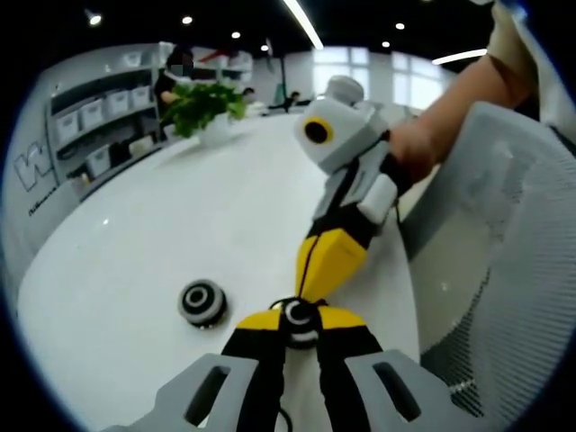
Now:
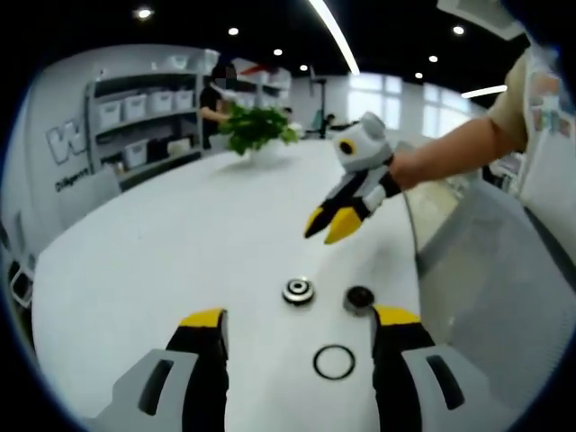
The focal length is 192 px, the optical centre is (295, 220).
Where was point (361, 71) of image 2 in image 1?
[325, 45]
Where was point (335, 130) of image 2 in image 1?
[301, 105]
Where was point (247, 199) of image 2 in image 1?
[183, 182]
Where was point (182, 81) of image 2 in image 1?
[139, 79]
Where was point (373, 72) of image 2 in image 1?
[337, 45]
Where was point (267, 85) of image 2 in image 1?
[227, 69]
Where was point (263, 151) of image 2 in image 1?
[210, 129]
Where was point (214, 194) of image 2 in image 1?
[153, 185]
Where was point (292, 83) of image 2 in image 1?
[254, 64]
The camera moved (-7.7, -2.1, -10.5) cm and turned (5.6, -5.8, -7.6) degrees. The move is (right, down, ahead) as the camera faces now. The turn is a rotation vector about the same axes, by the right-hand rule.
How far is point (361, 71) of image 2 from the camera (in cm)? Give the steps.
In image 1: (325, 45)
Lens distortion: too large to triangulate
Depth ≈ 363.5 cm
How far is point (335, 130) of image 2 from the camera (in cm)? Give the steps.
In image 1: (301, 105)
Lens distortion: too large to triangulate
Depth ≈ 348.1 cm
